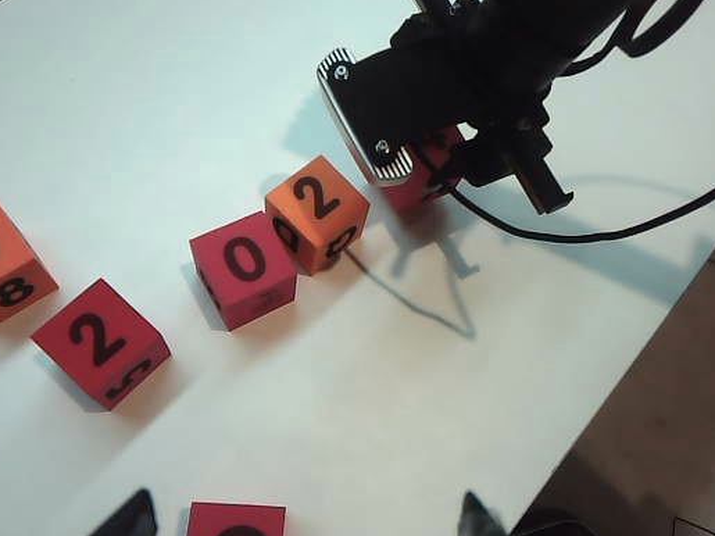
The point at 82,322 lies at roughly 15 inches from the camera.
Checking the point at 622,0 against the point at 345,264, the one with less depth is the point at 622,0.
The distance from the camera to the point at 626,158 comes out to 21 inches.
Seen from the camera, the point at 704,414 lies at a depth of 51 inches.
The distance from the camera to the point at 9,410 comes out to 15 inches.
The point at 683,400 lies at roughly 51 inches from the camera.
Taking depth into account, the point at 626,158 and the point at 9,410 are 20 inches apart.
